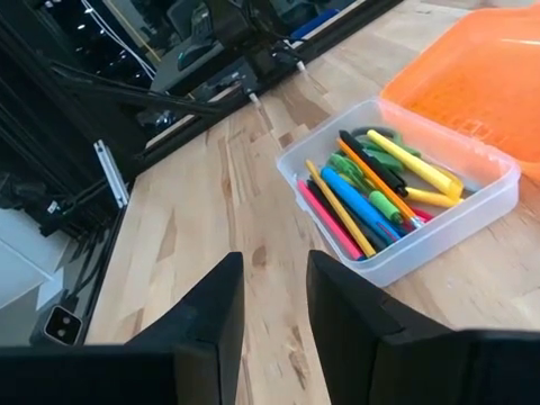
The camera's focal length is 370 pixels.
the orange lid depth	34.2 cm.
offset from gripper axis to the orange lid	Right by 23.3 cm and up by 4.2 cm.
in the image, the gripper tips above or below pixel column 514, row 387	Above.
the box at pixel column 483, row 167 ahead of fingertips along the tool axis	16.4 cm.
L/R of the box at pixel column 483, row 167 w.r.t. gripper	Right.
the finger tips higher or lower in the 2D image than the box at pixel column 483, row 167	Lower.
